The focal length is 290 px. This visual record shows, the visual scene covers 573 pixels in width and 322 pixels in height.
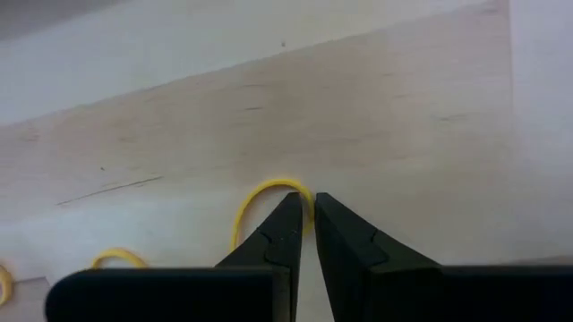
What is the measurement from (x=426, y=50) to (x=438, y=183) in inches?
1.69

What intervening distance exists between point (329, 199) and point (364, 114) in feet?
0.101

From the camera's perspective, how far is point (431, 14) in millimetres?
86

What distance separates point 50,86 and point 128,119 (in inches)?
1.41

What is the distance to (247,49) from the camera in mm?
99

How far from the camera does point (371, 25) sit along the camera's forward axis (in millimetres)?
90

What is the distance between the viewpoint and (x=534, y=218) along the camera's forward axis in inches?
3.71

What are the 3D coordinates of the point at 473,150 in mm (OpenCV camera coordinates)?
(60, -3, 92)

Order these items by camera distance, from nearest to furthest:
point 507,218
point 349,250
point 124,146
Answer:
point 349,250
point 507,218
point 124,146

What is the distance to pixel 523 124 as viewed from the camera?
88mm

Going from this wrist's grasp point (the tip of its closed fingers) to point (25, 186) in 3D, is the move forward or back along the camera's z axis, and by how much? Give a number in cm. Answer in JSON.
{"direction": "forward", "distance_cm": 2.2}

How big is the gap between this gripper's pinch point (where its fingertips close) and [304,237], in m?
0.011

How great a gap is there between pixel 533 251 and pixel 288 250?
0.089 meters

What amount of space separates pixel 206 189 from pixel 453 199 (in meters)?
0.089

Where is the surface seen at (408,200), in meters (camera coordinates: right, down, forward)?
(0.043, 0.014, 0.100)

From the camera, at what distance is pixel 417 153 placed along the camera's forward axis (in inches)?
3.77

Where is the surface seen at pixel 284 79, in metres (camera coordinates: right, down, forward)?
(0.000, -0.027, 0.099)

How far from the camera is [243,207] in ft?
0.368

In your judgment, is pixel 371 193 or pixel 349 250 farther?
pixel 371 193

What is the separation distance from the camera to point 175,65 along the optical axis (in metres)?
0.105

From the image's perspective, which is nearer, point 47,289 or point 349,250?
point 349,250

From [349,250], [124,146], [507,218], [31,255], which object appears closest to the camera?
[349,250]

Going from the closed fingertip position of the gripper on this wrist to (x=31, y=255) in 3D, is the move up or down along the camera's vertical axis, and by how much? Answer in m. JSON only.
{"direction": "down", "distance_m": 0.029}

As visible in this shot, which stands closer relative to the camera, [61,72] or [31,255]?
[61,72]

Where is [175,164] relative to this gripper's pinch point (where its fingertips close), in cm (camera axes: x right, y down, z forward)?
(-5.3, -1.7, 0.6)

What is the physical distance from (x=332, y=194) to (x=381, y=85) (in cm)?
4.0

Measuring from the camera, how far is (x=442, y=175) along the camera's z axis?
96 millimetres
